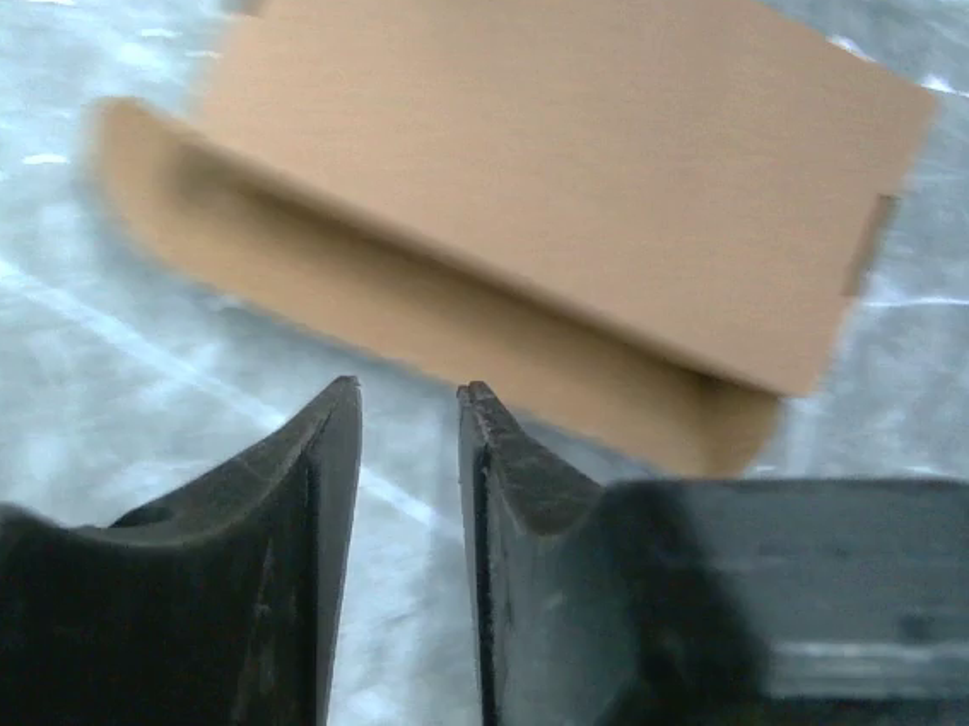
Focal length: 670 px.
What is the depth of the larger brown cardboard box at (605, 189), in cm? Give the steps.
Real size ≈ 17.5 cm
Edges: (229, 27), (852, 296)
Size in pixels = sqrt((852 - 229)^2 + (296 - 27)^2) = 679 px
Depth = focal length * real size / size in pixels = 670 * 17.5 / 679 = 17.3 cm
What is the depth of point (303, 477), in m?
0.090
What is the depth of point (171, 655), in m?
0.051
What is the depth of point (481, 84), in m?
0.164
